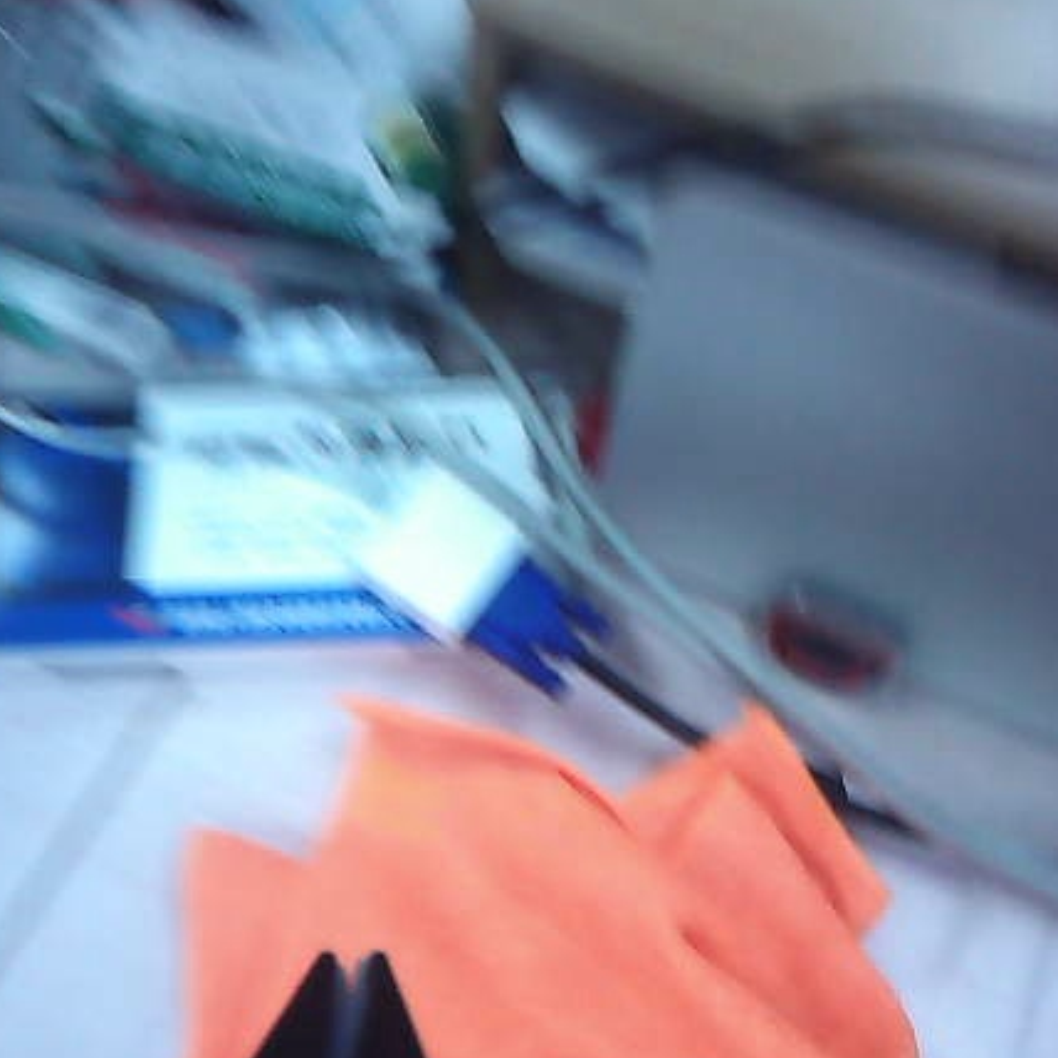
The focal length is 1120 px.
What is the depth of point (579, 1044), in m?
0.290
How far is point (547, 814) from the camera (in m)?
0.314
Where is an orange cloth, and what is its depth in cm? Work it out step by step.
Position in the image: (646, 960)
Opposite edges: (188, 912), (873, 918)
Size in pixels = √((873 - 188)² + (918 - 912)²) = 685 px
Actual size ≈ 19.0 cm
Depth = focal length × actual size / size in pixels = 1120 × 19.0 / 685 = 31.1 cm
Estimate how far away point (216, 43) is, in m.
0.397
